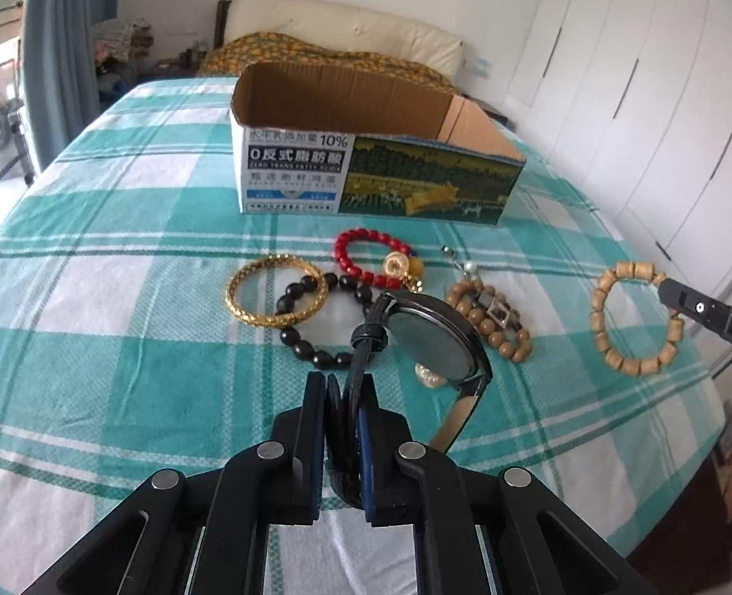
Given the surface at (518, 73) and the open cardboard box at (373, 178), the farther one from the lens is the surface at (518, 73).
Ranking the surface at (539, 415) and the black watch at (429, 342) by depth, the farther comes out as the surface at (539, 415).
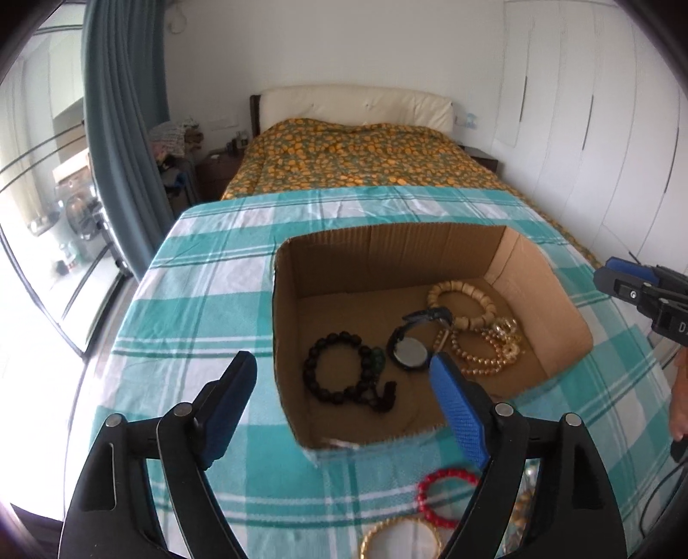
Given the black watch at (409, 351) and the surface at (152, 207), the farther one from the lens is the surface at (152, 207).
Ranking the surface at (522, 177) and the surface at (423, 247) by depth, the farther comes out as the surface at (522, 177).
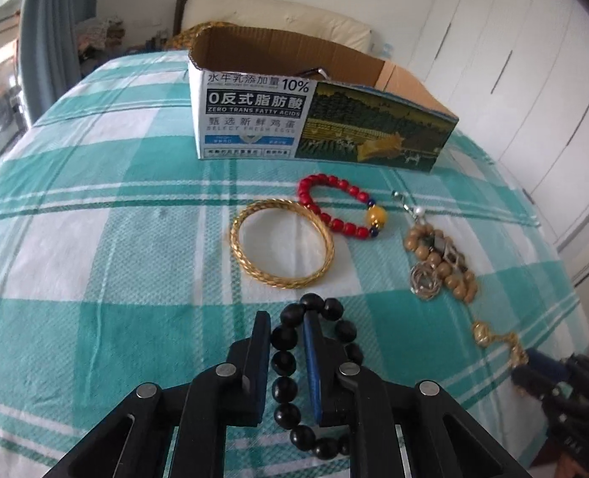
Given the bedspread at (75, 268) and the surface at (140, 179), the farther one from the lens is the surface at (140, 179).
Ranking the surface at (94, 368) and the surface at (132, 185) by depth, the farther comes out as the surface at (132, 185).
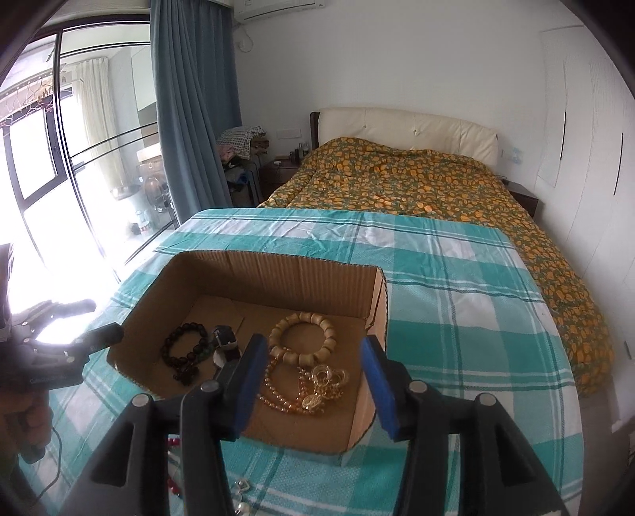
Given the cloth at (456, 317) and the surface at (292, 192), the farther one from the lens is the surface at (292, 192).
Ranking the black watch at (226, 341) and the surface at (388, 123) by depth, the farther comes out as the surface at (388, 123).
